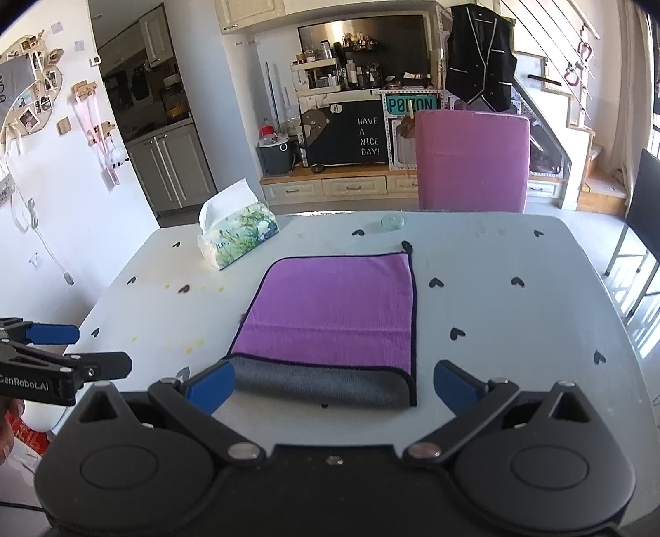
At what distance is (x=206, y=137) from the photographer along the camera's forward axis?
2.07m

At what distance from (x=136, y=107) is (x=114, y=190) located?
7.277 feet

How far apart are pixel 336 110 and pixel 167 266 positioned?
1.73m

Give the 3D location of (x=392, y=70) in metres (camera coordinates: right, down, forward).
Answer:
(0.417, -1.624, 1.867)

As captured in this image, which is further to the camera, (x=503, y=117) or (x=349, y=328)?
(x=503, y=117)

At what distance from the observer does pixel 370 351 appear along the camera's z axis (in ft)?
1.44

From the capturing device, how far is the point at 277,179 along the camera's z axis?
2280mm

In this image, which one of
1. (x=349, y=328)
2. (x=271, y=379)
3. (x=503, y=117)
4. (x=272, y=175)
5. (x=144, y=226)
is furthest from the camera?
(x=272, y=175)

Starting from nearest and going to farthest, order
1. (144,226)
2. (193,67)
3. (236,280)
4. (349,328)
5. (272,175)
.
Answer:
(349,328) < (236,280) < (144,226) < (193,67) < (272,175)

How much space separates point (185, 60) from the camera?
1.60m

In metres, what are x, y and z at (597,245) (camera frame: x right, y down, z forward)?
(1.827, -0.284, 1.552)

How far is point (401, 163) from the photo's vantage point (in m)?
2.02

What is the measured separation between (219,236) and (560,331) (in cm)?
67.9

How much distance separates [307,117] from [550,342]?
6.984 feet

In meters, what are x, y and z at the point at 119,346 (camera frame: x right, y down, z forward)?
(-0.454, 0.127, 0.517)

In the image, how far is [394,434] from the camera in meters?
0.34

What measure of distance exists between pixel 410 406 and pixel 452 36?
1.96 metres

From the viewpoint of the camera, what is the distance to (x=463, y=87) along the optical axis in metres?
1.50

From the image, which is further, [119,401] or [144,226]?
[144,226]

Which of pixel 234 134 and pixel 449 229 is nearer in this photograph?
pixel 449 229

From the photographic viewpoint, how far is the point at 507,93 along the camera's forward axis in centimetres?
143.1

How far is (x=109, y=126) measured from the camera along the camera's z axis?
3.023 feet

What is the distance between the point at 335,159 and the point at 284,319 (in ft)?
6.33
